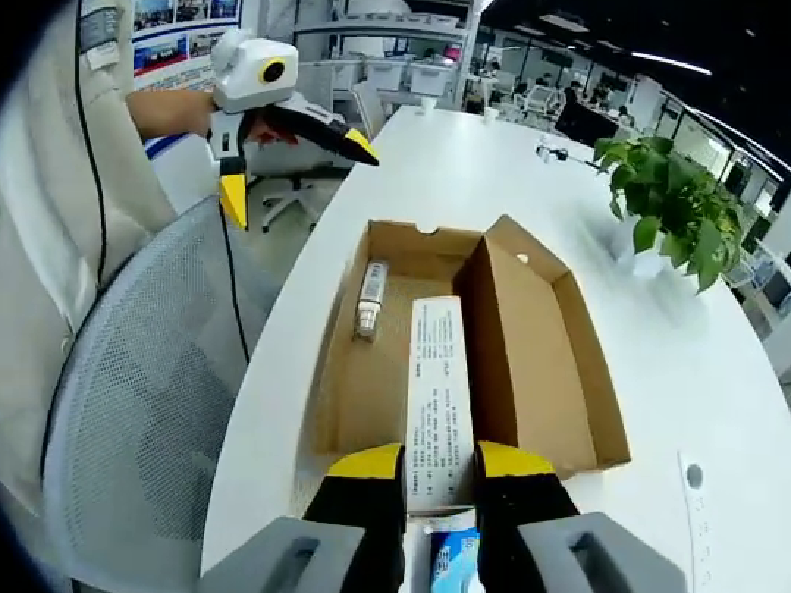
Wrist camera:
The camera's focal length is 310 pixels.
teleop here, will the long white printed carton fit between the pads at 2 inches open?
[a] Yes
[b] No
a
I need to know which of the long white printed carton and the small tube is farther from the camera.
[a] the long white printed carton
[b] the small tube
b
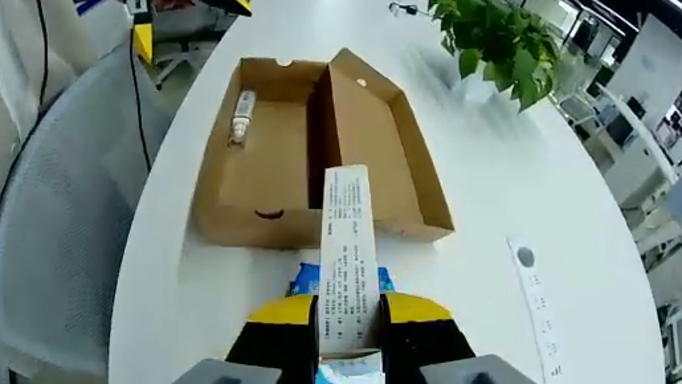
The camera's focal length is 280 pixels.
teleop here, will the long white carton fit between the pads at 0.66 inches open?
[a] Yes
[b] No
b
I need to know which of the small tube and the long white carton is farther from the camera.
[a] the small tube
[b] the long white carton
a
